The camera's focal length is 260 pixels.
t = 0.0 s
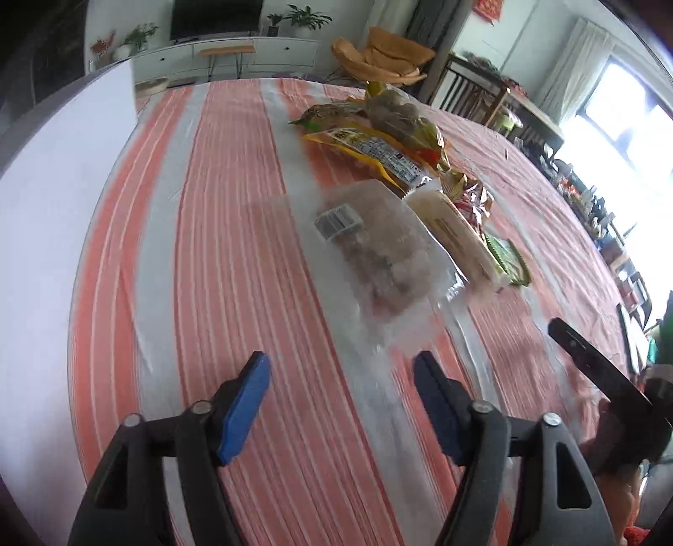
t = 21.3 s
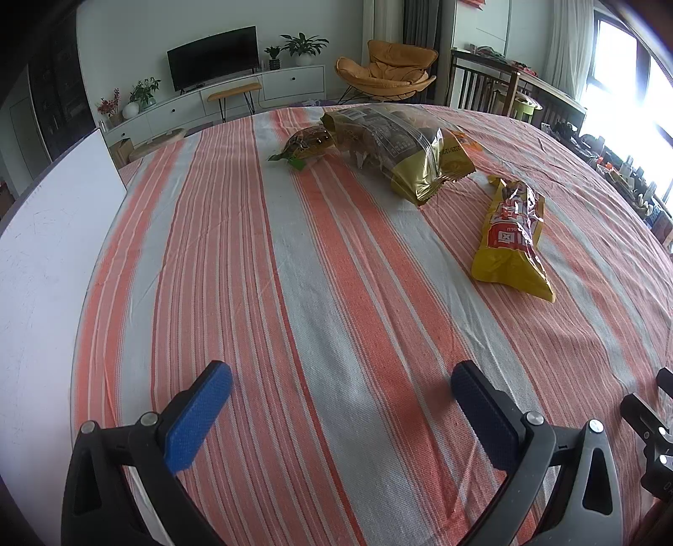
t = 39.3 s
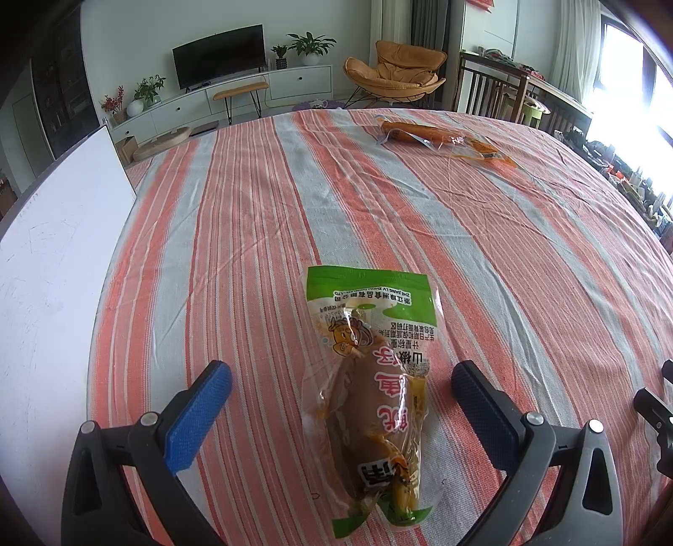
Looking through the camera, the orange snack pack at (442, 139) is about 0.24 meters away.
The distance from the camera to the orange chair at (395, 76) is 1.48 meters.
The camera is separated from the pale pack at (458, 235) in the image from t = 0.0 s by 0.17 meters.
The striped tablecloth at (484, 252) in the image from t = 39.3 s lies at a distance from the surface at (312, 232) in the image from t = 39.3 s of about 0.12 meters.
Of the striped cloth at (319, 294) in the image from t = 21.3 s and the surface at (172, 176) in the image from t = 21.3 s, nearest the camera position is the striped cloth at (319, 294) in the image from t = 21.3 s.
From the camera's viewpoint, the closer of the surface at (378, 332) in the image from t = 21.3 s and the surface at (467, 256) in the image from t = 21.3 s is the surface at (378, 332) in the image from t = 21.3 s.
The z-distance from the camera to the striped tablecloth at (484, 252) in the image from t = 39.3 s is 0.15 meters.
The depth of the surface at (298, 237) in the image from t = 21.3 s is 0.16 meters.
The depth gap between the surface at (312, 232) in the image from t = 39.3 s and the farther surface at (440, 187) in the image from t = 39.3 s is 0.04 meters.
